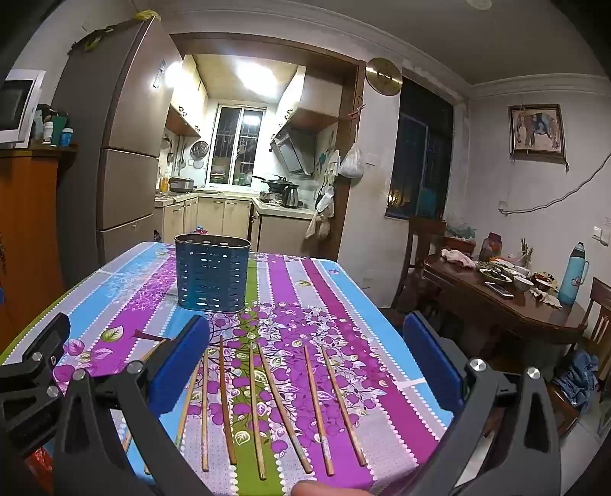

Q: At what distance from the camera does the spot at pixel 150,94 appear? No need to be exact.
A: From where the picture was taken, the spot at pixel 150,94 is about 0.8 metres away.
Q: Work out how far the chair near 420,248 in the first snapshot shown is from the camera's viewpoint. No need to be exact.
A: The camera is separated from the chair near 420,248 in the first snapshot shown by 1.9 metres.
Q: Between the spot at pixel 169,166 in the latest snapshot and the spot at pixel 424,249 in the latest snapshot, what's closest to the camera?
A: Of the spot at pixel 169,166 in the latest snapshot and the spot at pixel 424,249 in the latest snapshot, the shallower in depth is the spot at pixel 424,249 in the latest snapshot.
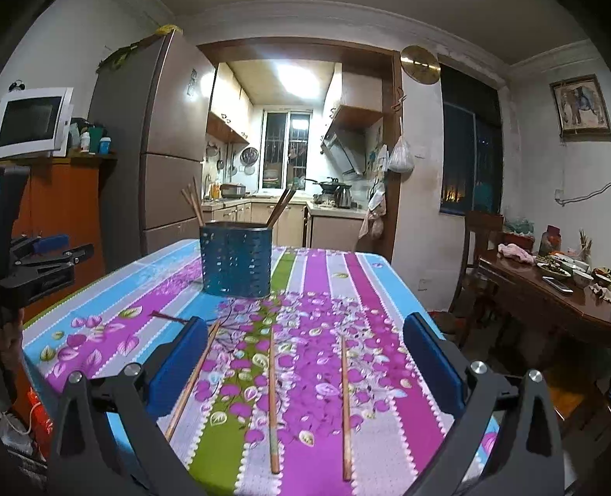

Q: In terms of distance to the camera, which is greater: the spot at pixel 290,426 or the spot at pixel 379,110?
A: Between the spot at pixel 290,426 and the spot at pixel 379,110, the one lying at greater depth is the spot at pixel 379,110.
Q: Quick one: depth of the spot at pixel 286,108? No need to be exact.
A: The distance between the lens and the spot at pixel 286,108 is 3.4 metres.
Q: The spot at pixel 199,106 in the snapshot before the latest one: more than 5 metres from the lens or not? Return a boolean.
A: false
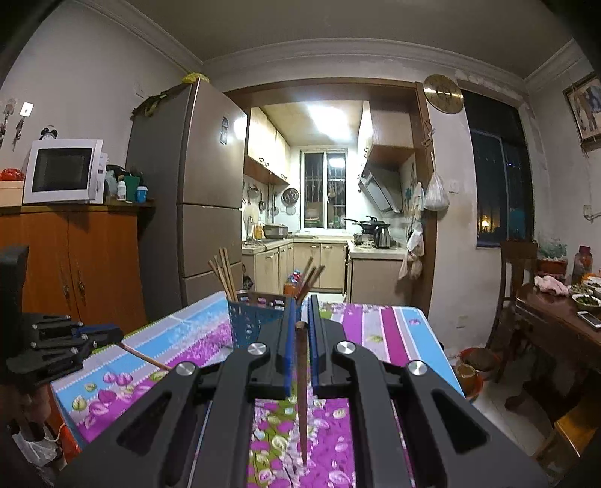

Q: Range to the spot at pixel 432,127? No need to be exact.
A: Seen from the camera, the spot at pixel 432,127 lies at a depth of 1.3 metres.
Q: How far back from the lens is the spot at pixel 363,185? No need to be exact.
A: The distance between the camera and the spot at pixel 363,185 comes out to 3.2 metres.
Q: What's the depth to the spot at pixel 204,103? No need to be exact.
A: Measured from the camera, the spot at pixel 204,103 is 1.0 metres away.
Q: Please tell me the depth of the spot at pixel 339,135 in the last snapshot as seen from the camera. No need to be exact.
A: The spot at pixel 339,135 in the last snapshot sits 3.1 metres from the camera.
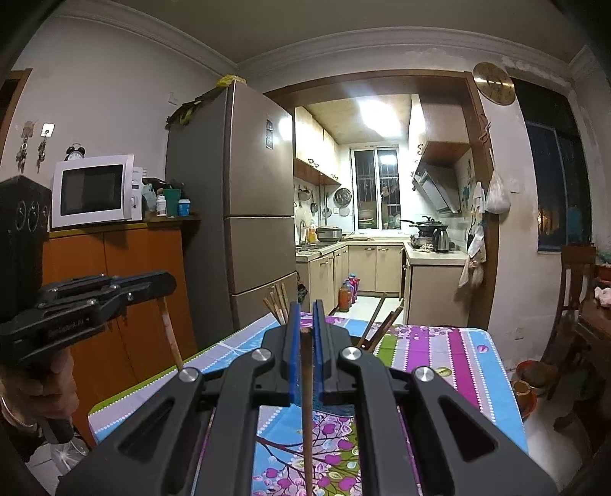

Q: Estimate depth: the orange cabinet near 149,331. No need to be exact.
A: The depth of the orange cabinet near 149,331 is 0.8 metres.
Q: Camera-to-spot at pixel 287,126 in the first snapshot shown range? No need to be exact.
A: Relative to the camera, the spot at pixel 287,126 in the first snapshot shown sits at a depth of 2.2 metres.
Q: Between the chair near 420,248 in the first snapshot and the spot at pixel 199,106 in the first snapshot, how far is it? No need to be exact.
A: The vector from the spot at pixel 199,106 in the first snapshot to the chair near 420,248 in the first snapshot has a length of 3.2 metres.
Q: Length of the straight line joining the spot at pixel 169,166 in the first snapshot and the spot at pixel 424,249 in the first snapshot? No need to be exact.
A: The real-world distance between the spot at pixel 169,166 in the first snapshot and the spot at pixel 424,249 in the first snapshot is approximately 3.4 metres.
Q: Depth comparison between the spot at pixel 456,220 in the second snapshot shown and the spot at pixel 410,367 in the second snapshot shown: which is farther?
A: Seen from the camera, of the spot at pixel 456,220 in the second snapshot shown and the spot at pixel 410,367 in the second snapshot shown the further one is the spot at pixel 456,220 in the second snapshot shown.
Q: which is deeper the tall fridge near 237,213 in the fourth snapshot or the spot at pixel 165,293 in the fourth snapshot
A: Comparing the tall fridge near 237,213 in the fourth snapshot with the spot at pixel 165,293 in the fourth snapshot, the object at greater depth is the tall fridge near 237,213 in the fourth snapshot.
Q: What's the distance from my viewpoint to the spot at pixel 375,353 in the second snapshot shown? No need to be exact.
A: The picture puts the spot at pixel 375,353 in the second snapshot shown at a depth of 0.3 metres.
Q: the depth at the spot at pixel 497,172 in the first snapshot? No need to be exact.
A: The range from the camera to the spot at pixel 497,172 in the first snapshot is 1.6 metres.
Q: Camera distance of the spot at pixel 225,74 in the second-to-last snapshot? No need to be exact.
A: Along the camera's viewing axis, the spot at pixel 225,74 in the second-to-last snapshot is 1.5 metres out.
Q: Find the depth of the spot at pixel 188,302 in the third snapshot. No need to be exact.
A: From the look of it, the spot at pixel 188,302 in the third snapshot is 1.0 metres from the camera.
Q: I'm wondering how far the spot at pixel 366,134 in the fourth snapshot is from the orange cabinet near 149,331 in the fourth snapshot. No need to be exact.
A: The real-world distance between the orange cabinet near 149,331 in the fourth snapshot and the spot at pixel 366,134 in the fourth snapshot is approximately 3.4 metres.
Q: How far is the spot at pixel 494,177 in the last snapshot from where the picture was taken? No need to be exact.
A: The z-distance from the camera to the spot at pixel 494,177 in the last snapshot is 1.0 metres.
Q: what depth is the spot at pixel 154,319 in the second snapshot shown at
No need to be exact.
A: The spot at pixel 154,319 in the second snapshot shown is at a depth of 0.3 metres.
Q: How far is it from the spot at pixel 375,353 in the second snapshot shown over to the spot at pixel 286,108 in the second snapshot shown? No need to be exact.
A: distance from the spot at pixel 375,353 in the second snapshot shown to the spot at pixel 286,108 in the second snapshot shown is roughly 3.9 metres
